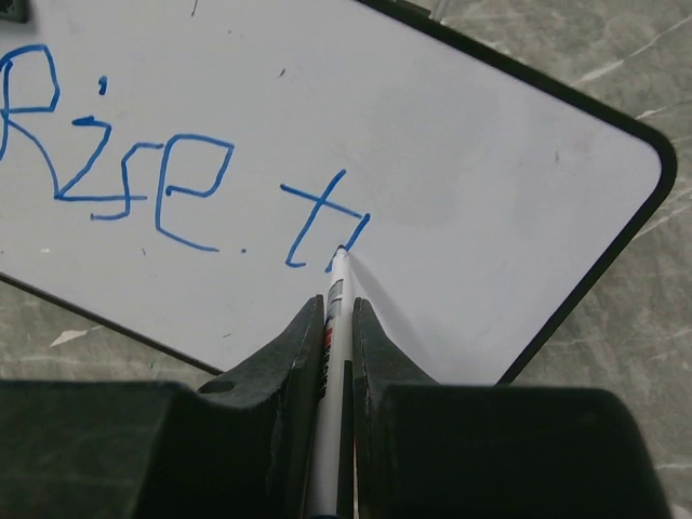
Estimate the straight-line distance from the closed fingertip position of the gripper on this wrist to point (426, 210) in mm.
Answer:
64

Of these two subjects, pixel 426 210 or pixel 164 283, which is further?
pixel 164 283

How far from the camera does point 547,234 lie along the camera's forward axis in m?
0.180

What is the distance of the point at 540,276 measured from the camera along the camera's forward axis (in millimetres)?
189

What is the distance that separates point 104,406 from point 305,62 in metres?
0.160

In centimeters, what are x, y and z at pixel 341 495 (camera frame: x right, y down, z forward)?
(-0.2, 4.3, 7.7)

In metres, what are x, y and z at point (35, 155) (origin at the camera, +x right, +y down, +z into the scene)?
(-0.154, -0.049, 0.203)

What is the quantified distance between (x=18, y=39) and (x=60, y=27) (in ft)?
0.070

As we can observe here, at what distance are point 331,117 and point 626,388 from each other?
0.240 meters

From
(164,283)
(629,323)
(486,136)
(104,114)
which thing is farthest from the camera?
(629,323)

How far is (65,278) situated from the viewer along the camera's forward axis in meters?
0.232

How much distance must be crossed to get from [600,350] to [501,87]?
18.9cm

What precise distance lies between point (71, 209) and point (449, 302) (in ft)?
0.635

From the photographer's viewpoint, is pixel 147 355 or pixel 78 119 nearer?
pixel 78 119

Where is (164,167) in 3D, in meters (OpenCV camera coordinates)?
(-0.087, -0.042, 0.195)

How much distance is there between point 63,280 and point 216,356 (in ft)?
0.309

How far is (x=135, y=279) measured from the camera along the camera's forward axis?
22.5 cm

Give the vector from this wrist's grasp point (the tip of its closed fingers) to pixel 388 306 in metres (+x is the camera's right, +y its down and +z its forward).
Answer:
(0.022, 0.006, 0.059)

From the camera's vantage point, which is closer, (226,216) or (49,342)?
(226,216)

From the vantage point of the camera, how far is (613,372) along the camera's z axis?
0.261 metres

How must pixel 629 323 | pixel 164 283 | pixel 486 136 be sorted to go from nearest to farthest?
pixel 486 136 < pixel 164 283 < pixel 629 323

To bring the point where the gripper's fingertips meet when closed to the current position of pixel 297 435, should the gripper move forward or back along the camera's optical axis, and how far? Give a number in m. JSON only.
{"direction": "back", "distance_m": 0.066}

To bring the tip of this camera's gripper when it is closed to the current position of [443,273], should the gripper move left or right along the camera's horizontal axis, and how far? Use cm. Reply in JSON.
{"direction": "right", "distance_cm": 4.6}

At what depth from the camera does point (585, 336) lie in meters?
0.265

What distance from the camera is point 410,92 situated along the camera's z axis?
16.5 centimetres

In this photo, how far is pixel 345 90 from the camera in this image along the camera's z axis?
6.63 inches

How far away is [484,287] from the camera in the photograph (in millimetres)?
196
